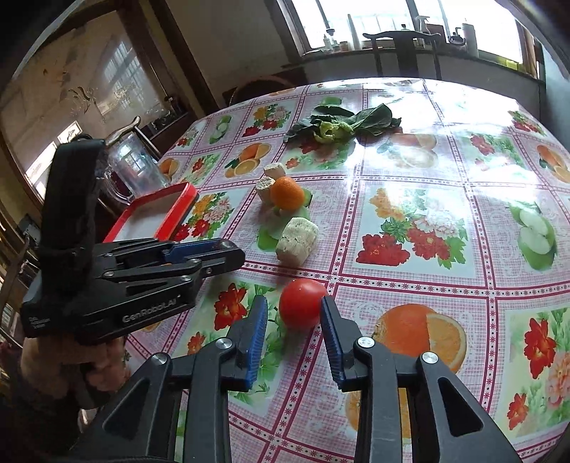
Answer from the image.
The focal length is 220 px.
Comparing the spot at pixel x=379, y=346 with the spot at pixel x=195, y=292, the nearer to the camera is the spot at pixel x=379, y=346.
From where the picture was taken, the spot at pixel x=274, y=230 is about 8 inches away.
The depth at the spot at pixel x=364, y=225 is 7 inches.
